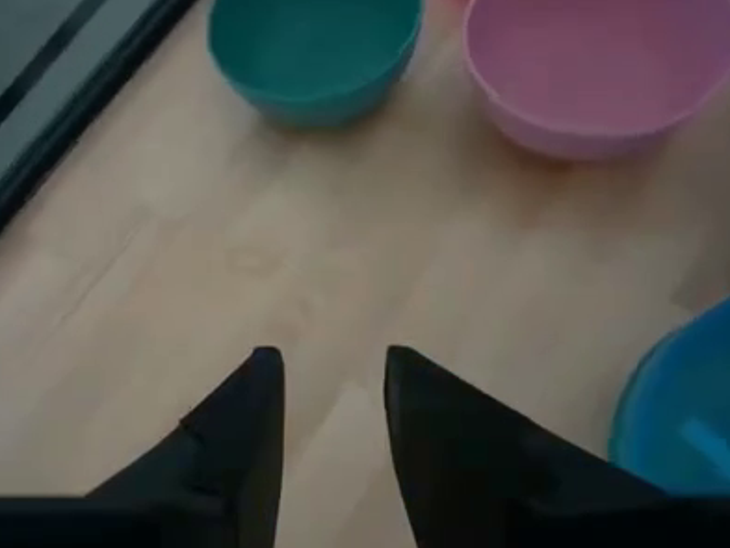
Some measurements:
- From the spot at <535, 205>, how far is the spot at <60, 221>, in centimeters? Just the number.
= 35.2
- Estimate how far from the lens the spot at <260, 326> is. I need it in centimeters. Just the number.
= 39.9
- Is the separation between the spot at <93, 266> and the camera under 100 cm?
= Yes.
